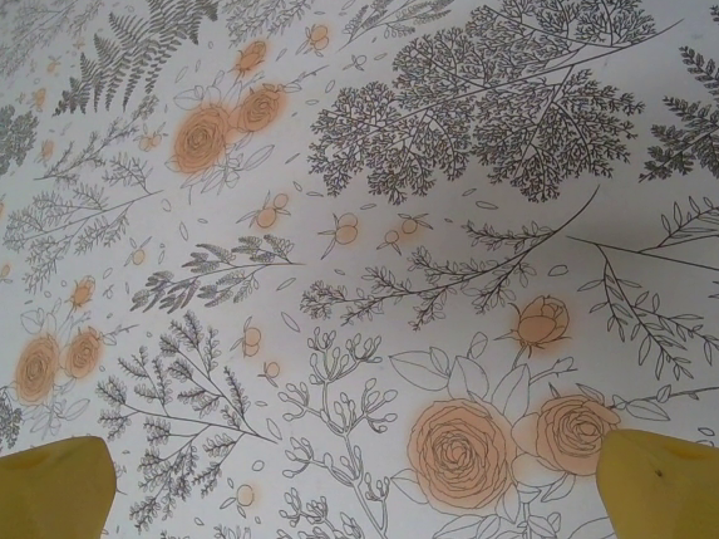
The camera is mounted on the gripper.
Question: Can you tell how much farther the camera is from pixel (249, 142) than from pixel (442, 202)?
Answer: about 0.058 meters

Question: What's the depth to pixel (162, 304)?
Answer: about 0.262 meters

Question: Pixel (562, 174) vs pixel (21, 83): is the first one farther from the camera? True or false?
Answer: false

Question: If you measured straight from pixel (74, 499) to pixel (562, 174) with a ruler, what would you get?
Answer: about 0.184 meters

